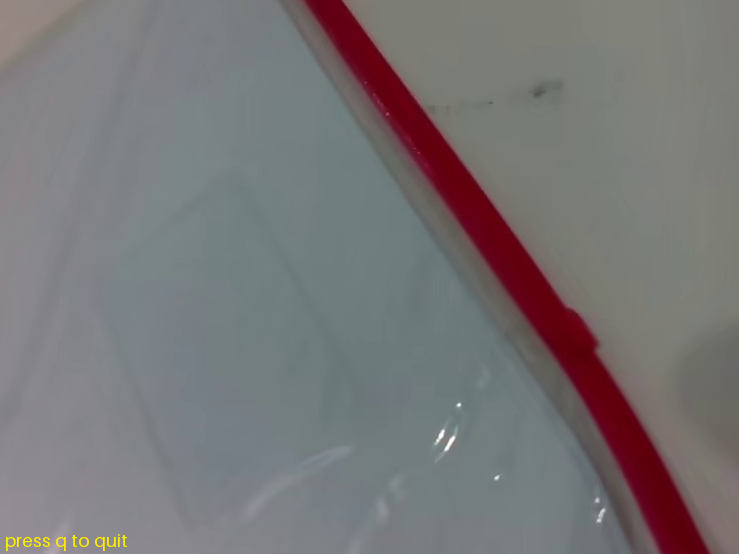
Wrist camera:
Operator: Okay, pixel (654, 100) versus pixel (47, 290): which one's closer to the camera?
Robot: Pixel (654, 100), it seems.
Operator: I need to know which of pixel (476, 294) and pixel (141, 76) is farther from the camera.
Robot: I think pixel (141, 76).
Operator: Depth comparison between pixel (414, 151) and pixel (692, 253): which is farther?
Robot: I'd go with pixel (414, 151).
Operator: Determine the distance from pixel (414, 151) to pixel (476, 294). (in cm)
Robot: ~4.7 cm
